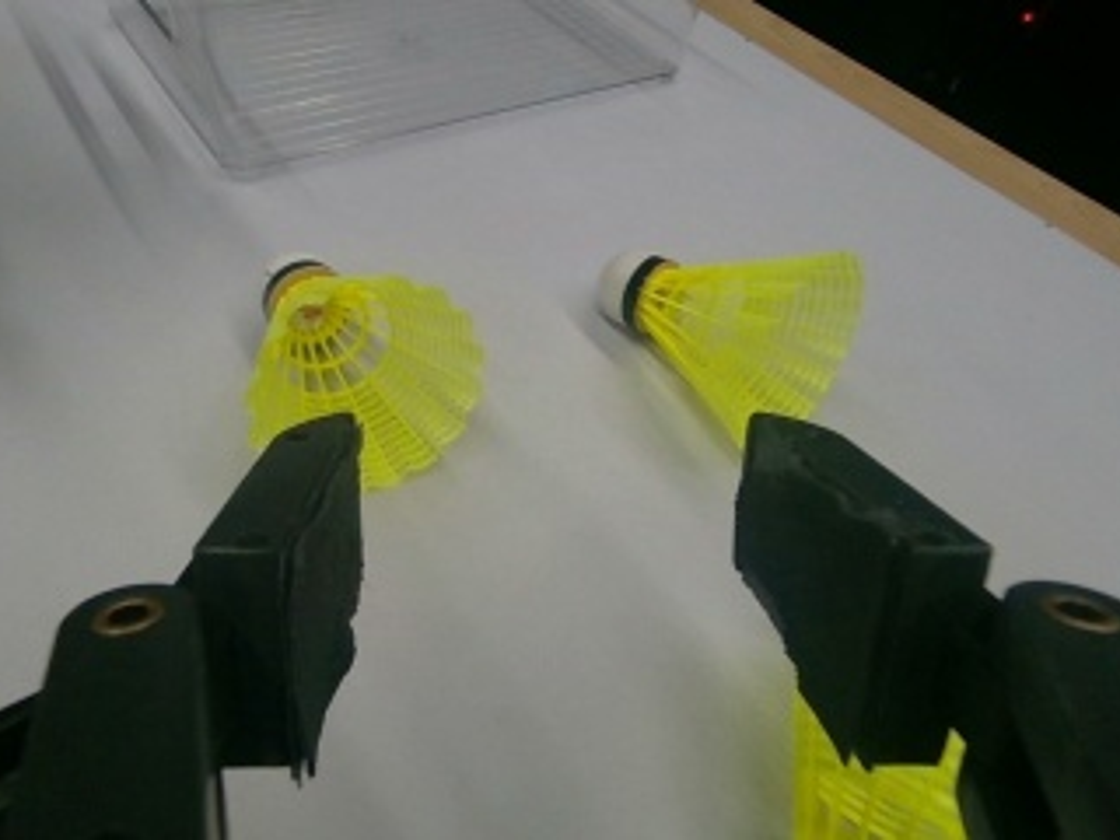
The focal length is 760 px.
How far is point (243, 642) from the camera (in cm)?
6.9
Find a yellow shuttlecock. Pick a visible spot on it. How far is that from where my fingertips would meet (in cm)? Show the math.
Where the fingertips would meet: at (544, 478), depth ≈ 11.2 cm
Yellow shuttlecock: at (369, 355), depth ≈ 21.9 cm
Forward = object depth - fingertip depth = 21.9 - 11.2 = 10.7 cm
Right of the fingertips ≈ -4.2 cm
Down from the fingertips ≈ -2.8 cm
Distance = √(forward² + right² + down²) = √(10.7² + (-4.2)² + (-2.8)²) = 11.8 cm
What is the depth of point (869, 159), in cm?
37.7
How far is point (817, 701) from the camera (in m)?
0.082
